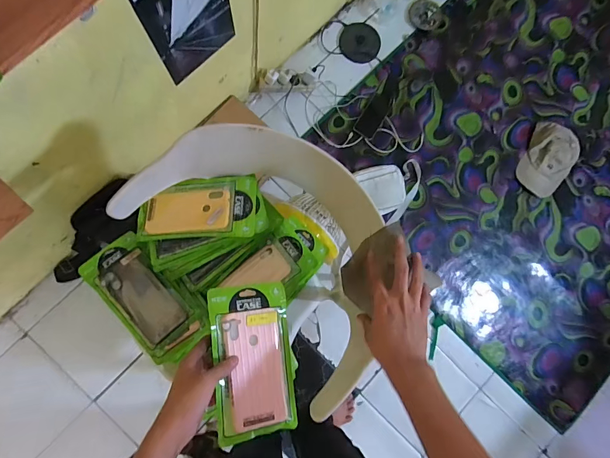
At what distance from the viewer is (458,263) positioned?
4.248 feet

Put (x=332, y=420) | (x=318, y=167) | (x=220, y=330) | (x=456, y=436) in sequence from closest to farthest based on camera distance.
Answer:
(x=456, y=436) < (x=220, y=330) < (x=318, y=167) < (x=332, y=420)

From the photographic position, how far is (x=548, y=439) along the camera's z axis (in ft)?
4.148

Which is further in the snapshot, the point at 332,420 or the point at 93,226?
the point at 332,420

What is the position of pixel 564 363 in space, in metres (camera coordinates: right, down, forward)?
(0.908, 0.470, 1.292)

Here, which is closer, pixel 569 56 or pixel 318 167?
pixel 318 167

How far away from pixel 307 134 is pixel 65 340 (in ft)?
3.361

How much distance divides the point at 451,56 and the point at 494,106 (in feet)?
0.778

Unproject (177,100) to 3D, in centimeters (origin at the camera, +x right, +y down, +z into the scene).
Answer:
(-33.3, -33.5, 96.2)

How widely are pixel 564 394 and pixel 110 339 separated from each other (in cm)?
154.5

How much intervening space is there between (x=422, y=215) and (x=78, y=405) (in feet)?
4.108

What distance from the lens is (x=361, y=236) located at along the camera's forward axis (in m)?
0.597

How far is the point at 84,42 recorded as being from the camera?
0.621m

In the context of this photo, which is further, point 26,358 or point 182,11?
point 26,358

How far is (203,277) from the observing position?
2.240 ft

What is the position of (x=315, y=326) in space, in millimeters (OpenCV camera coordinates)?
(34, 323, 1218)

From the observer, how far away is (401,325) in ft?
1.577

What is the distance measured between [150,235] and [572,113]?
1506 mm

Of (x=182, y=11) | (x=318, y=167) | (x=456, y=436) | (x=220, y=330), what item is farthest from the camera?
(x=182, y=11)

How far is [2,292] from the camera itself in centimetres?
102.1

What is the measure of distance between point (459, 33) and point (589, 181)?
723mm

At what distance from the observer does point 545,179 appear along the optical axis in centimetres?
130.3

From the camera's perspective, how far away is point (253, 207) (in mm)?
638
